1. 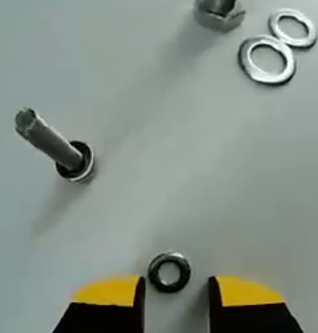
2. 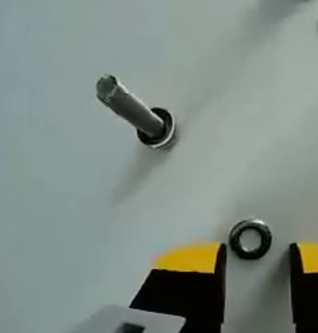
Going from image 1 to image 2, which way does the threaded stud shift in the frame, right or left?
right
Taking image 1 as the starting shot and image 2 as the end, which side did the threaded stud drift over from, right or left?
left
